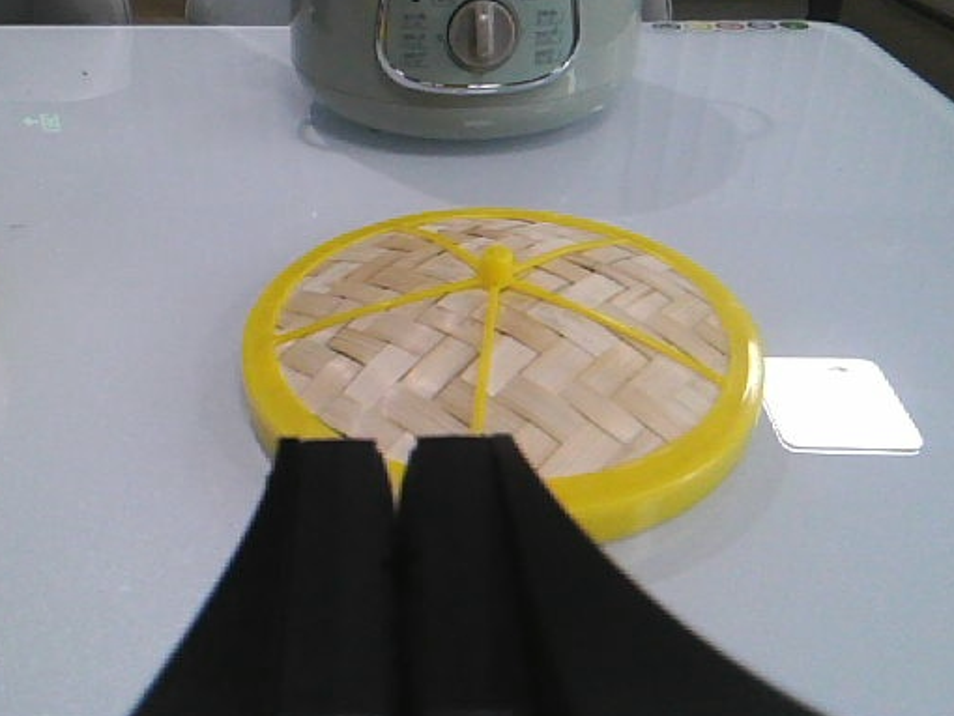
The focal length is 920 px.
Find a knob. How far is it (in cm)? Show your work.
Position in the image: (481, 30)
Edges: (448, 34), (515, 34)
Apparent size = 515 - 448 = 67 px
Real size ≈ 4.0 cm
Distance from the camera = focal length × real size / apparent size = 920 × 4.0 / 67 = 54.9 cm
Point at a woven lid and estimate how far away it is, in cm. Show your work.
Position in the image: (569, 335)
Edges: (268, 288), (753, 423)
Apparent size = √((753 - 268)² + (423 - 288)²) = 503 px
Real size ≈ 21.4 cm
Distance from the camera = focal length × real size / apparent size = 920 × 21.4 / 503 = 39.1 cm
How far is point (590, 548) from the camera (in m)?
0.089
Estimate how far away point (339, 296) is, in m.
0.407
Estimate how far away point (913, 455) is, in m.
0.357
